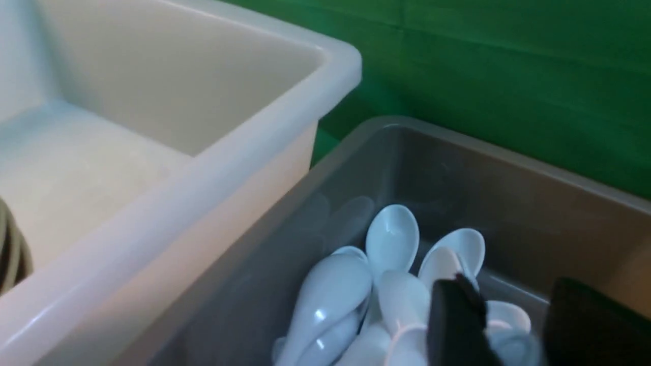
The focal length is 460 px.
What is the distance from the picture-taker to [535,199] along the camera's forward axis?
0.317 metres

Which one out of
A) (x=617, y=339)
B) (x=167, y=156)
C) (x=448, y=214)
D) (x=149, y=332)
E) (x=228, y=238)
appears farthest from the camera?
(x=167, y=156)

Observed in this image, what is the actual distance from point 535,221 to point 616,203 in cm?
5.1

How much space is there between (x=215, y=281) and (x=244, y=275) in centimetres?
1.8

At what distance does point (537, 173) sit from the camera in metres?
0.307

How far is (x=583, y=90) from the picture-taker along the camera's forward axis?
285mm

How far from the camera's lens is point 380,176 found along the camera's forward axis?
0.369 m

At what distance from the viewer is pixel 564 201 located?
0.307 meters

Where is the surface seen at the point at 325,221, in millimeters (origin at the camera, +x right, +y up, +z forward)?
(-6, -20, 310)

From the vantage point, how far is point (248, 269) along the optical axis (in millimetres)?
250

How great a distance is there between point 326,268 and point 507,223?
0.140m

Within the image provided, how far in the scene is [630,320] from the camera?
87mm

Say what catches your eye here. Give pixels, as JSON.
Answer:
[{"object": "blurred white spoon", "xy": [508, 345]}]

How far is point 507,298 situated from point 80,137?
449 millimetres

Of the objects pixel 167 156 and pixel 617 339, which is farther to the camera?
pixel 167 156

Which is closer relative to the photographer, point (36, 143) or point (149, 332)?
point (149, 332)

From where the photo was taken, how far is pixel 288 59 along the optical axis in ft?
1.126

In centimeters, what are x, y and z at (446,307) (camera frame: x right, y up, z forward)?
(2.3, -2.4, 9.4)
